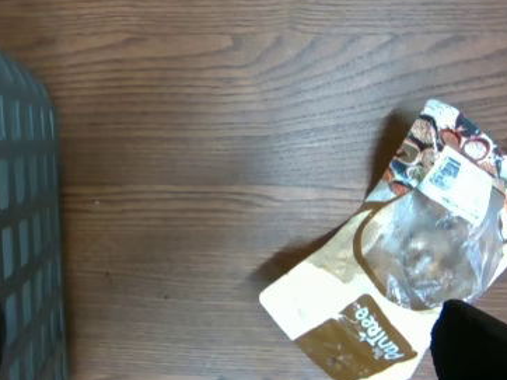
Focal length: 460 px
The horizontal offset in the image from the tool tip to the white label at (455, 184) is 17.2 centimeters to the right.
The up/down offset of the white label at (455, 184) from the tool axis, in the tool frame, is 8.5 centimeters down.
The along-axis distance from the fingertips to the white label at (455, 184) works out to 20.9 centimeters.
